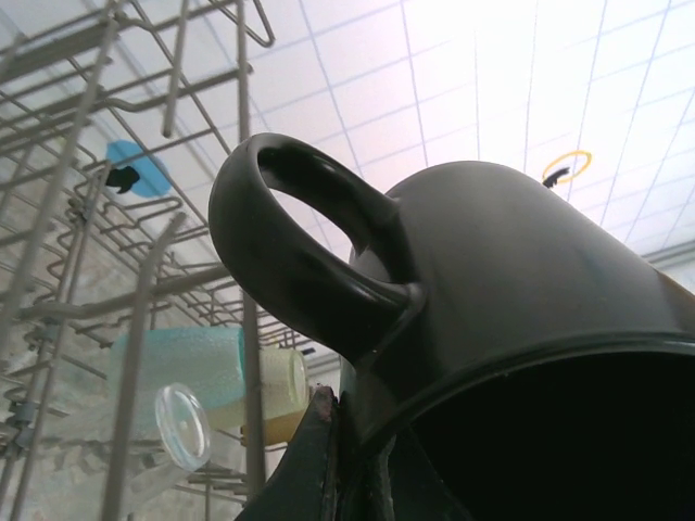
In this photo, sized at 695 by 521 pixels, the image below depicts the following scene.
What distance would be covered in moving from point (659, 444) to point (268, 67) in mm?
446

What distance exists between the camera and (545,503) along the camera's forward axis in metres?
0.116

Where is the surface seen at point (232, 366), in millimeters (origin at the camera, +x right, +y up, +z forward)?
(-86, -79, 324)

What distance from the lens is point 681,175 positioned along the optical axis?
718 millimetres

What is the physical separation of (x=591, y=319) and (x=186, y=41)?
0.447m

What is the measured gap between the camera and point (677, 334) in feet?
0.199

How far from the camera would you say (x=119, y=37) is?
1.274 ft

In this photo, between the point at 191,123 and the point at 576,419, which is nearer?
the point at 576,419

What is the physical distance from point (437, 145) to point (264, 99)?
0.236 meters

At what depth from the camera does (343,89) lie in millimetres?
477

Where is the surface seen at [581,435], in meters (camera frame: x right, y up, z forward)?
(0.067, -0.049, 0.119)

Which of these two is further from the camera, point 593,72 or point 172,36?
point 593,72

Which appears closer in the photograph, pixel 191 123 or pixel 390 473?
pixel 390 473

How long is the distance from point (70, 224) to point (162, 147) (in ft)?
0.541

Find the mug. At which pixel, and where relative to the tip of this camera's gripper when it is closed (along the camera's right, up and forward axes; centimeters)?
(510, 305), offset (2.7, 2.6, -2.3)

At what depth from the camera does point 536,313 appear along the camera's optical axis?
0.069 metres

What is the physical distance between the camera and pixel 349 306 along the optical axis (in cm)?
7.4

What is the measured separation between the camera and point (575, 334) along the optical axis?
0.206 feet
